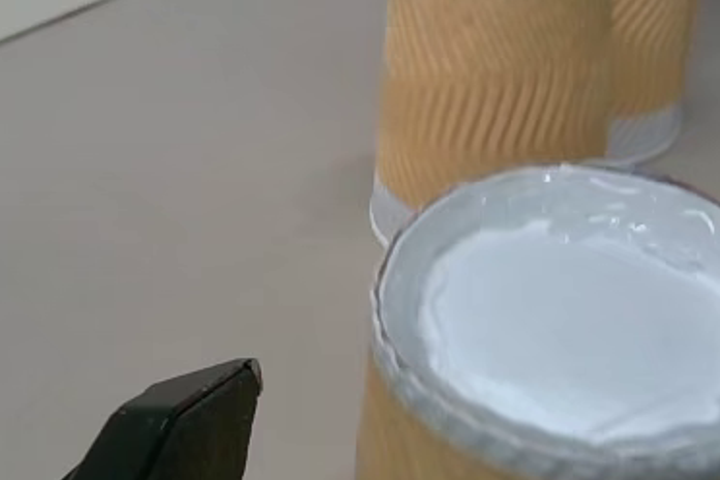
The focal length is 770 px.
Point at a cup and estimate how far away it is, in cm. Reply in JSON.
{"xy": [498, 74], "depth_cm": 17.9}
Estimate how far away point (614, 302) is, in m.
0.088
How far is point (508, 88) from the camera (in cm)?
18.1
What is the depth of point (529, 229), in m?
0.097
